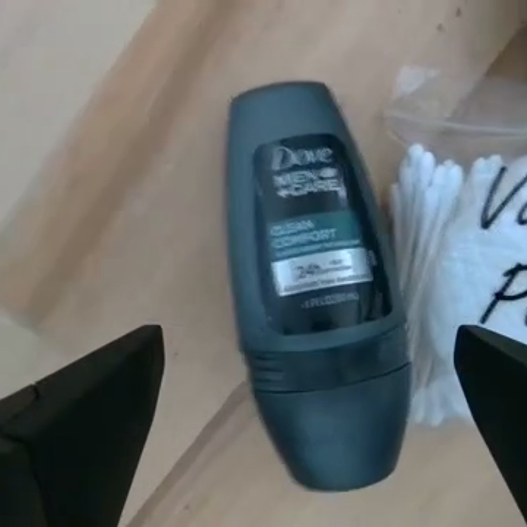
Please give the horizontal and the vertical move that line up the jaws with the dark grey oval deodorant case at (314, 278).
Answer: 0.1 cm to the right; 1.2 cm up.
